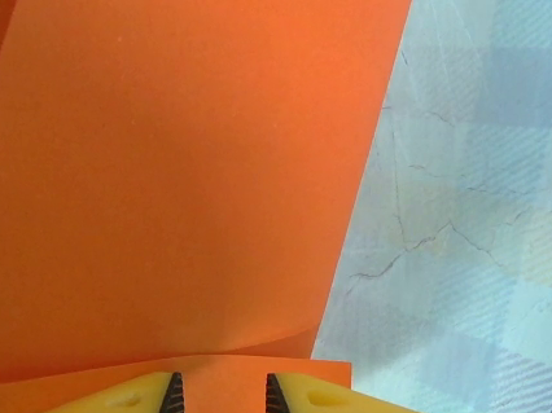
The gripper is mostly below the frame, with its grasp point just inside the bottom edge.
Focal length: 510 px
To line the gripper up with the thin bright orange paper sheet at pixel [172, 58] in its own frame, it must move 58 mm up.
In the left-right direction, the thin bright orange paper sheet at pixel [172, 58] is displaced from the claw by 8 mm to the left.
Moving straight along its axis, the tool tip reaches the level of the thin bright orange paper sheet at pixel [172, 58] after 13 mm.
